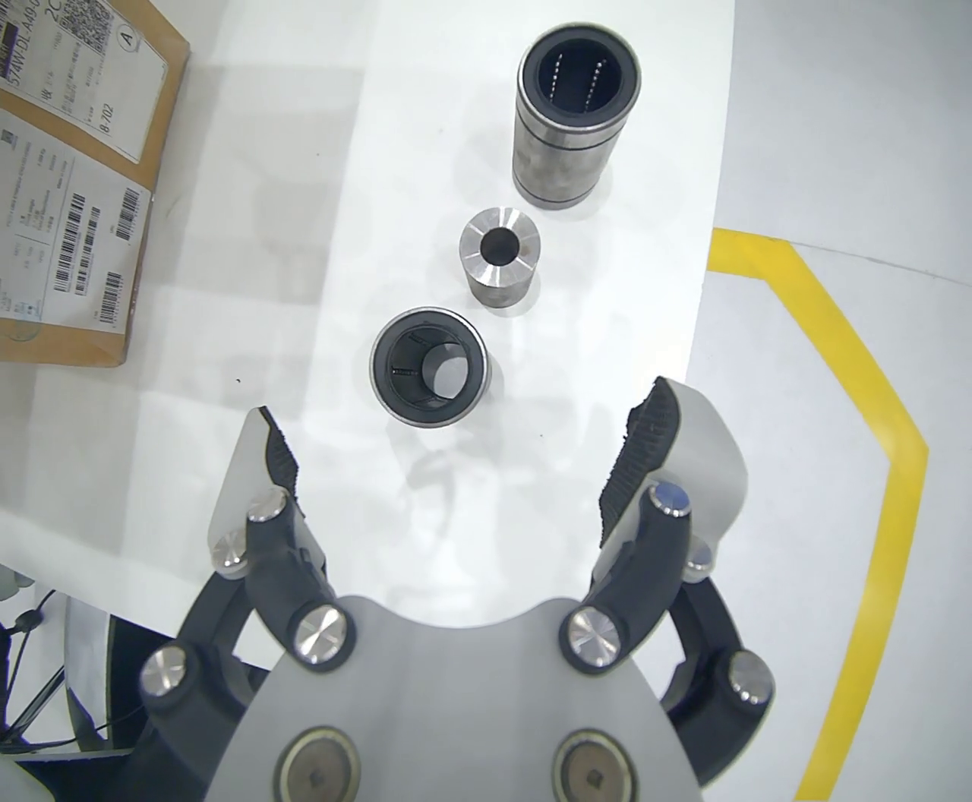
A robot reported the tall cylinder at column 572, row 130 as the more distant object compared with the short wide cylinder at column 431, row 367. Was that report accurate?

No.

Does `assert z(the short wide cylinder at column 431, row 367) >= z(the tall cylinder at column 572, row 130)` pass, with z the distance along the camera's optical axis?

Yes.

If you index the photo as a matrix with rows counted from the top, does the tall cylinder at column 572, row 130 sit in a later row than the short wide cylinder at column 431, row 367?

No.

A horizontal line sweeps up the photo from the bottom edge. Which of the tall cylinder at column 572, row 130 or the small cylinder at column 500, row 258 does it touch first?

The small cylinder.

